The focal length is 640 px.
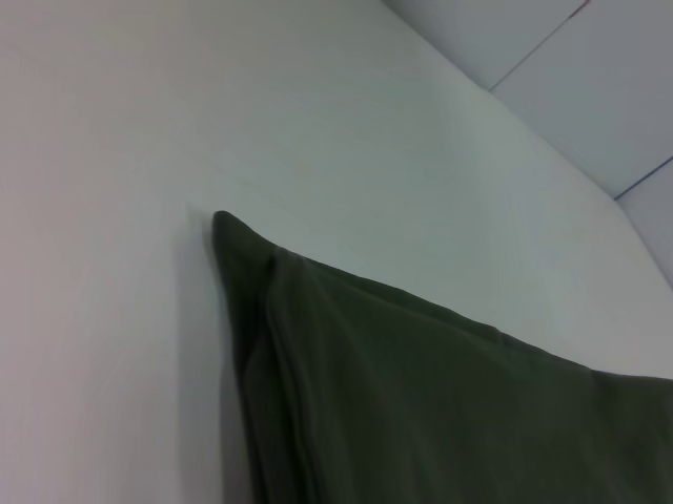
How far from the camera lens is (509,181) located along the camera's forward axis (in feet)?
2.452

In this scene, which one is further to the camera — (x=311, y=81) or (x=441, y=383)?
(x=311, y=81)

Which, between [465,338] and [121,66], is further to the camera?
[465,338]

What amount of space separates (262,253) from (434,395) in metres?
0.126

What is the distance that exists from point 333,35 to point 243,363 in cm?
44.8

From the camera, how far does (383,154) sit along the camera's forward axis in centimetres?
53.0

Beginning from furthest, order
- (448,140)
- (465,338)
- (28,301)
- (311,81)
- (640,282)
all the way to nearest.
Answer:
(640,282)
(448,140)
(311,81)
(465,338)
(28,301)

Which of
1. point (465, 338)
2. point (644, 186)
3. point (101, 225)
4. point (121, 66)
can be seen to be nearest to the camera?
point (101, 225)

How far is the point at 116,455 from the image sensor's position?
0.689 feet

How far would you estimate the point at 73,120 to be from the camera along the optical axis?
294 mm

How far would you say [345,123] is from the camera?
0.516 m

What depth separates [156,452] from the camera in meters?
0.221

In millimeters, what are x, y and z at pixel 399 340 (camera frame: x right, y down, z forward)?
(39, 49, 363)

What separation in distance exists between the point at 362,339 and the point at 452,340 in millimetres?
90

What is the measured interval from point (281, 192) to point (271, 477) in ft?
0.603

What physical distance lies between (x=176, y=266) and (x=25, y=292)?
0.070 m

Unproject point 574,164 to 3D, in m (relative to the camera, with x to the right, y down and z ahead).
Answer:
(0.406, -0.151, 1.070)

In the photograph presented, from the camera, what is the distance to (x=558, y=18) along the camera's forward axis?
35.25 inches

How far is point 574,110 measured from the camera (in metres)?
1.000

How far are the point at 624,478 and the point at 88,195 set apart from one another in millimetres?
390

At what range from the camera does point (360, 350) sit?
32.3 centimetres

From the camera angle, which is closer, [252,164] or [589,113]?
[252,164]

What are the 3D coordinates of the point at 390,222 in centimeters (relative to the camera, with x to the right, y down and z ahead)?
(4.4, -2.4, 46.0)
